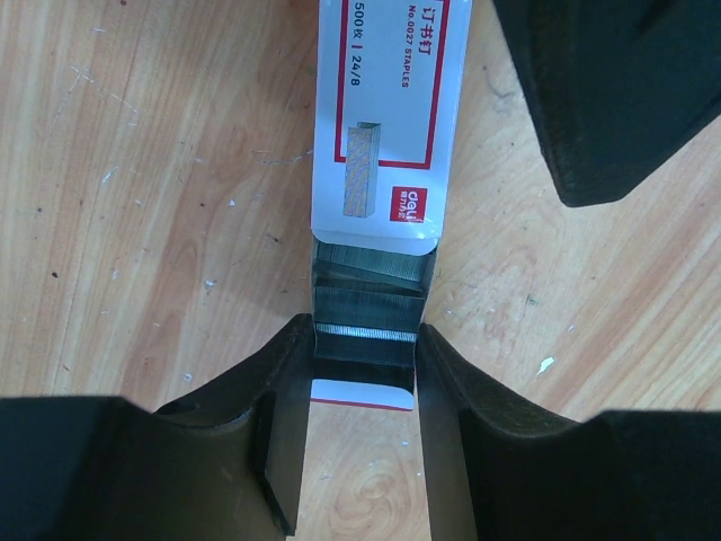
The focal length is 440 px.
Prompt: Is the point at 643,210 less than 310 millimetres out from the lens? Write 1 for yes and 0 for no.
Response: 1

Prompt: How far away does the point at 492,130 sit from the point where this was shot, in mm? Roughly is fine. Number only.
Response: 129

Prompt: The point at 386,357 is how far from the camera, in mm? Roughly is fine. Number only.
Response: 147

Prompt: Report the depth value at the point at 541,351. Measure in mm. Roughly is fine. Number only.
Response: 153

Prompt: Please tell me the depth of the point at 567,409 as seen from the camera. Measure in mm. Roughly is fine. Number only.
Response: 160

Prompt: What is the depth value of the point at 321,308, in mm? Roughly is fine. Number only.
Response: 143

